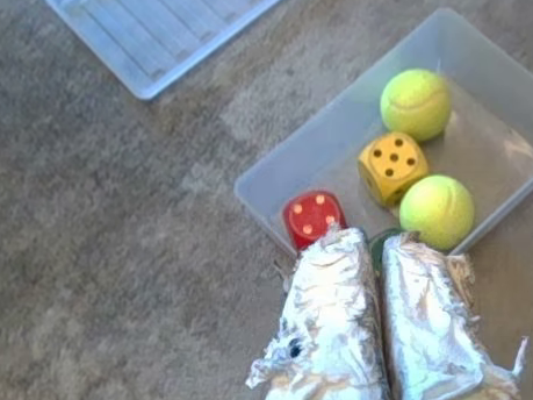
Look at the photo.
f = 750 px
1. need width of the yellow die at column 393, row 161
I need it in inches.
I'd estimate 2.3 in.
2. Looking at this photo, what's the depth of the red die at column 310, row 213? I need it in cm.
Close to 66.5 cm.
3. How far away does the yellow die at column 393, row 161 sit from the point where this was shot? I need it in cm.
Roughly 67.4 cm.
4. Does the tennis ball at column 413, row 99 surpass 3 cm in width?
yes
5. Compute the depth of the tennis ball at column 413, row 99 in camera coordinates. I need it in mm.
Roughly 680 mm.
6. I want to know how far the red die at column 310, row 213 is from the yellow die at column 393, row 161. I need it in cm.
It's about 9.0 cm.
